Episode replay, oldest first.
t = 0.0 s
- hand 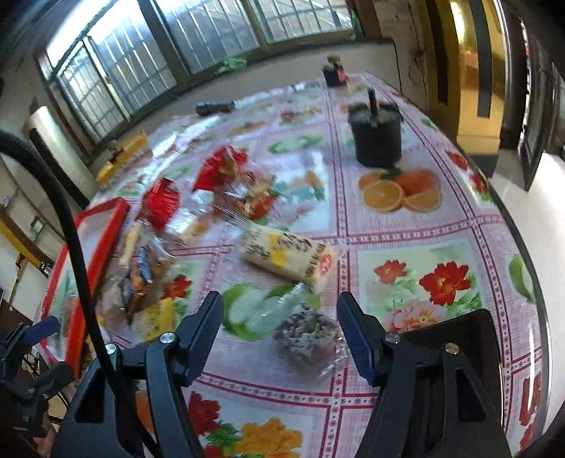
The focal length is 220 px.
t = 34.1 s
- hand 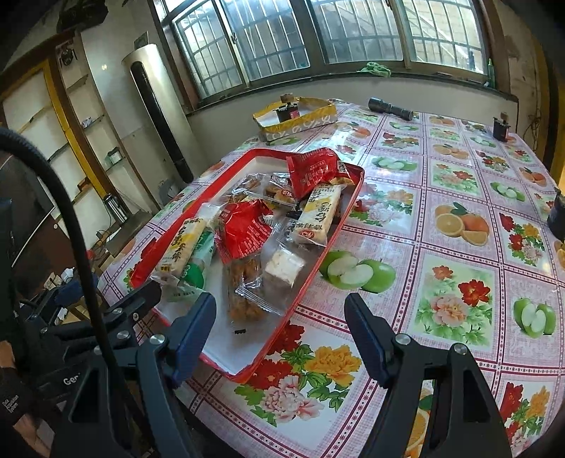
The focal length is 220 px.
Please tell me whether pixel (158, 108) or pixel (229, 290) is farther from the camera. pixel (158, 108)
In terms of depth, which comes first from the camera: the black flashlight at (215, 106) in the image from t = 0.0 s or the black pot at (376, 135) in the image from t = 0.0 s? the black pot
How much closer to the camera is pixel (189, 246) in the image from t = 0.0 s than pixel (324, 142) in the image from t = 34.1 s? 17.0 cm
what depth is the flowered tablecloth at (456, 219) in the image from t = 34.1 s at 21.7 cm
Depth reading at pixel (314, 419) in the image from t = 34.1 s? 11.9 cm
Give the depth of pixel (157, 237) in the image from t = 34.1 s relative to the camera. 30.1 cm
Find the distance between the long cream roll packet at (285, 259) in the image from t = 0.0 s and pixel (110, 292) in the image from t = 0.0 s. 22.3 cm
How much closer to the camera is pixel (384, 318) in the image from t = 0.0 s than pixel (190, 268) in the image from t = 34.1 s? 8.9 cm
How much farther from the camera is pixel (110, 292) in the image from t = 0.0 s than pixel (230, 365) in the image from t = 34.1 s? 3.8 cm
